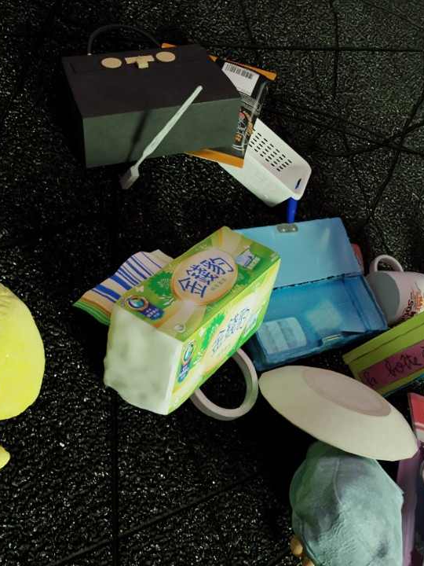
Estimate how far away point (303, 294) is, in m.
0.895
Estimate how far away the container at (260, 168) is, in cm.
97.6
